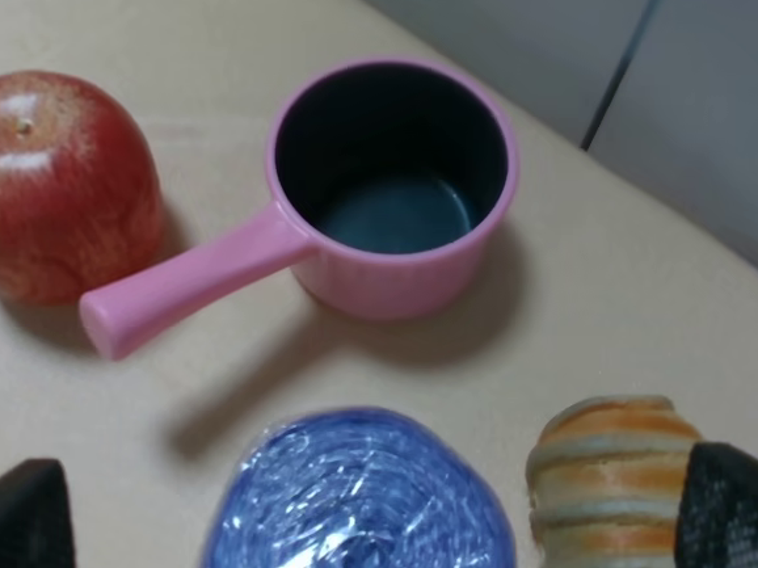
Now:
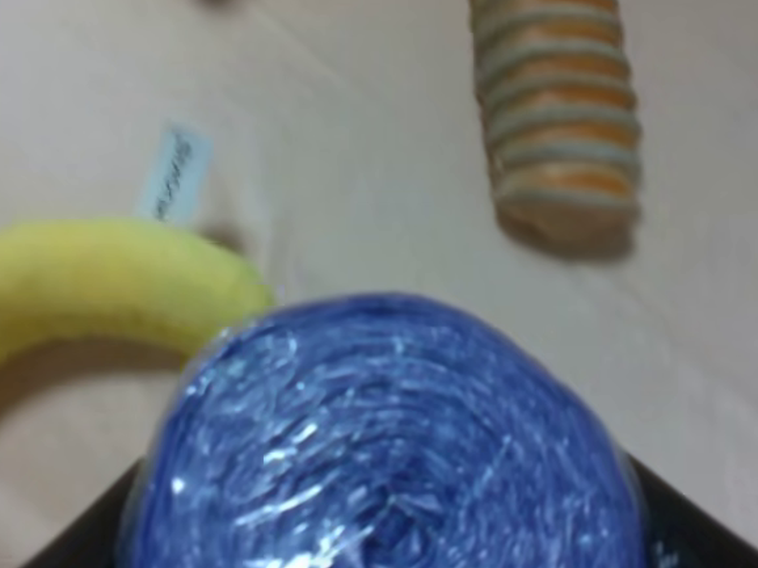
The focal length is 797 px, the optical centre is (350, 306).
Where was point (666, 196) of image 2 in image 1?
out of view
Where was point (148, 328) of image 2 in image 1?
out of view
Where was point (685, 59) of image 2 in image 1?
out of view
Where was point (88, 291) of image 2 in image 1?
out of view
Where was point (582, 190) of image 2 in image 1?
out of view
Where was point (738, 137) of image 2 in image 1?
out of view
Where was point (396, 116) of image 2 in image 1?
out of view
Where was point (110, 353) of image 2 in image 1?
out of view
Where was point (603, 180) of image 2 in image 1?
out of view
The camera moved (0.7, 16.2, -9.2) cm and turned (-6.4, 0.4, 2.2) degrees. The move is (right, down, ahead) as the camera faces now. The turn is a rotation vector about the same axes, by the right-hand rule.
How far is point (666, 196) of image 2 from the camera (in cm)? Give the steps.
Match in image 1: out of view, so can't triangulate
Depth by eye ≈ 34.6 cm
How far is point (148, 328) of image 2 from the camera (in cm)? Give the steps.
Match in image 1: out of view, so can't triangulate
Depth by eye ≈ 29.4 cm
